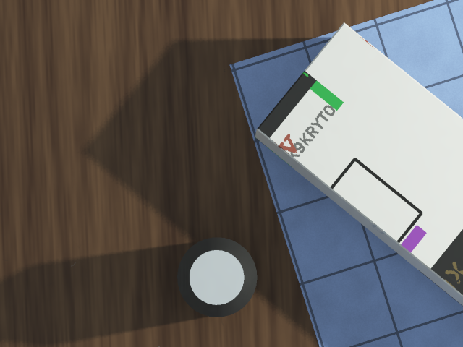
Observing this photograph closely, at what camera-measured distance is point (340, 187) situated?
98.9 centimetres

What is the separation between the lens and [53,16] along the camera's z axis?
1.060 m

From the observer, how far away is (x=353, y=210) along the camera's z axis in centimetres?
100.3

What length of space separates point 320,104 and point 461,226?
0.345ft

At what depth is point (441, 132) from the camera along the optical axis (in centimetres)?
99.1

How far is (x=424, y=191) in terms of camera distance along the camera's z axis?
98.9 centimetres

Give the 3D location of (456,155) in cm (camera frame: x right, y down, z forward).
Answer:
(12.7, -1.0, 99.0)

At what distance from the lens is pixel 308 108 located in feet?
3.253

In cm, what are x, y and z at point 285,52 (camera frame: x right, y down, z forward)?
(3.2, -7.3, 105.8)

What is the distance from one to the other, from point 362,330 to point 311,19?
19.0 cm

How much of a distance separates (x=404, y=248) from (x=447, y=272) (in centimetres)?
2.8

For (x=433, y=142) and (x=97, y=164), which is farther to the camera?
(x=97, y=164)

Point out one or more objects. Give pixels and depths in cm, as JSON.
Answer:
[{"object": "bottle", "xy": [217, 277], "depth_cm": 96.0}]

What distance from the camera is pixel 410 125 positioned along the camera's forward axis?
991mm

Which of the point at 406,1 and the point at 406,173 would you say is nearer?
the point at 406,173

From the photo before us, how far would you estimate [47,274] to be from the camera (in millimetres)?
1052

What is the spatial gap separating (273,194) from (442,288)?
0.116 m
